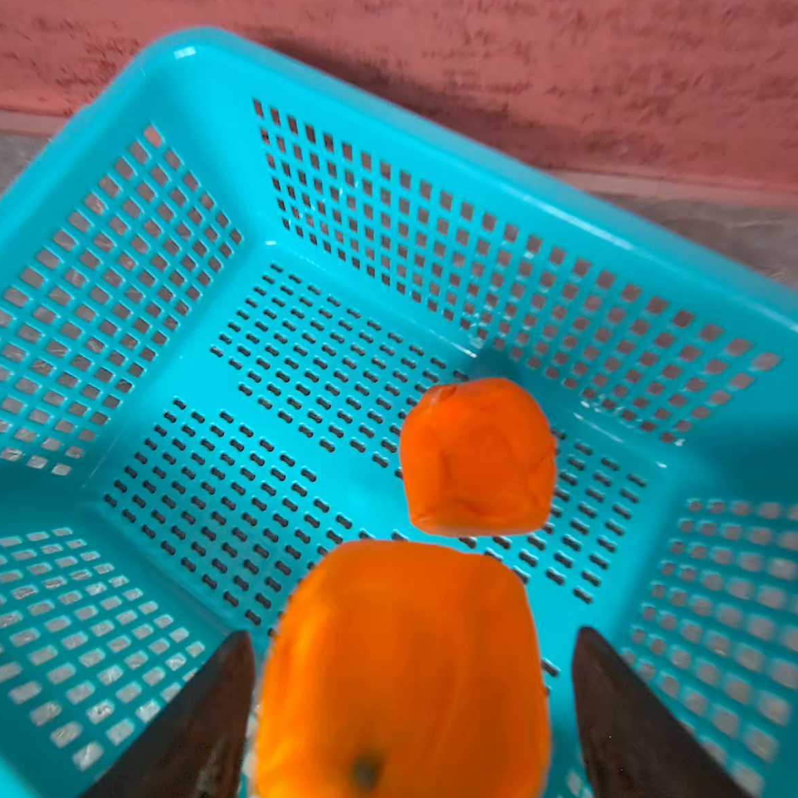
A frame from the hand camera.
From this photo, how wide is the lumpy orange fruit at (476, 434)?
a: 3.1 centimeters
b: 6.9 centimeters
Answer: b
distance from camera to the teal basket at (68, 486)?
a: 17.8 centimeters
b: 26.4 centimeters
Answer: b
distance camera the lumpy orange fruit at (476, 434)
a: 19.4 centimeters
b: 10.5 centimeters
Answer: a
